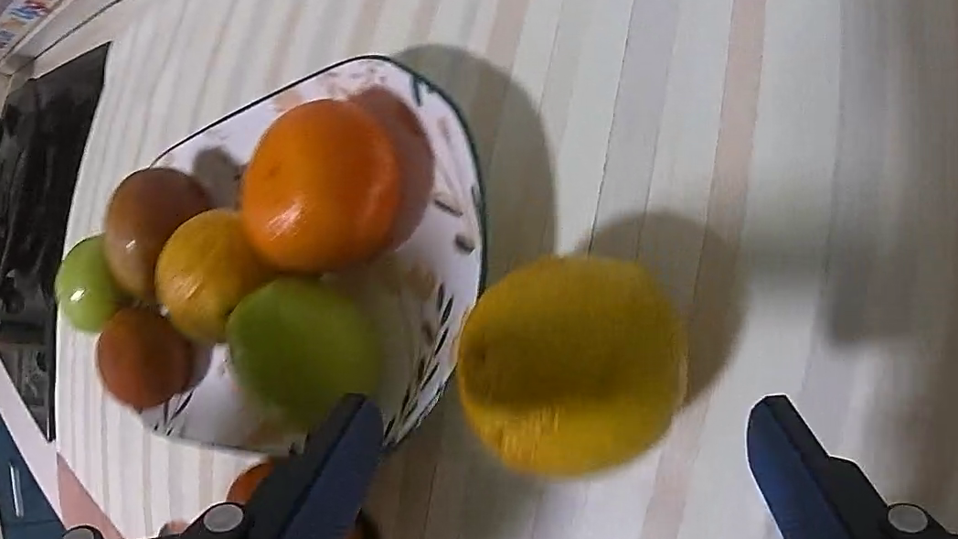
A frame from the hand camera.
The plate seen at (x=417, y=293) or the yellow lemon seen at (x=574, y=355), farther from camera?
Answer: The plate is more distant.
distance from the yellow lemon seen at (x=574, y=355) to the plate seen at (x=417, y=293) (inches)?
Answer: ~3.7 in
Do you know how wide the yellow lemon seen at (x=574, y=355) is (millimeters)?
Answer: 58 mm or so.
